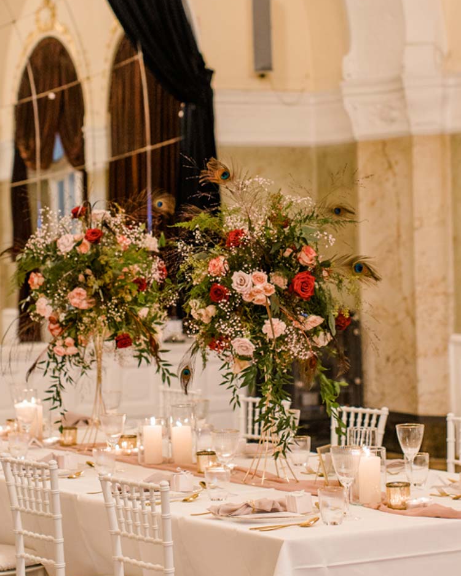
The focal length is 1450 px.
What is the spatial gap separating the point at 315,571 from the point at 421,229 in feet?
25.9

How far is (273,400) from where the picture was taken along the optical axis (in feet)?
17.1

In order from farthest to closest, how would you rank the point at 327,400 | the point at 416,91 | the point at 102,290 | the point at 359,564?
the point at 416,91 → the point at 102,290 → the point at 327,400 → the point at 359,564

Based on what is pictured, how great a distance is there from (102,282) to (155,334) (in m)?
0.36

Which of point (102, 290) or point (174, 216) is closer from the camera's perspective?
point (102, 290)

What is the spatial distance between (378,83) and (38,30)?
3559 millimetres

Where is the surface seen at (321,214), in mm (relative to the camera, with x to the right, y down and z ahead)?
(336, -273, 5339)

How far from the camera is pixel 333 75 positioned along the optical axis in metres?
12.5

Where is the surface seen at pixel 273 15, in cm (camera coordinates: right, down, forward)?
(37, -236, 1255)

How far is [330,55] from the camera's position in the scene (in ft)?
41.0

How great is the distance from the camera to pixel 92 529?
526 centimetres

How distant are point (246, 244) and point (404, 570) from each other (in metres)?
1.38

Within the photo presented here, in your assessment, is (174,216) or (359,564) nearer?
(359,564)

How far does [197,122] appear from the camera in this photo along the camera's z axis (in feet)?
38.2

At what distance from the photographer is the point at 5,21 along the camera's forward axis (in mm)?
13831

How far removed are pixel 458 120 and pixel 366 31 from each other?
1115mm

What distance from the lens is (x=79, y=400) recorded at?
38.1 feet

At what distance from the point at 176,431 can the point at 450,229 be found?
21.0 feet

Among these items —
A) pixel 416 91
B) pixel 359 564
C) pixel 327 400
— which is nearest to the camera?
pixel 359 564

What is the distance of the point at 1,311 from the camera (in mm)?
14013

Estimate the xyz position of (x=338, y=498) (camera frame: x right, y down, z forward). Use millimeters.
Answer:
(330, 643, 4423)

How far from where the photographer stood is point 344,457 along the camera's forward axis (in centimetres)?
463

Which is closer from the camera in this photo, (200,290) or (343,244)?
(200,290)
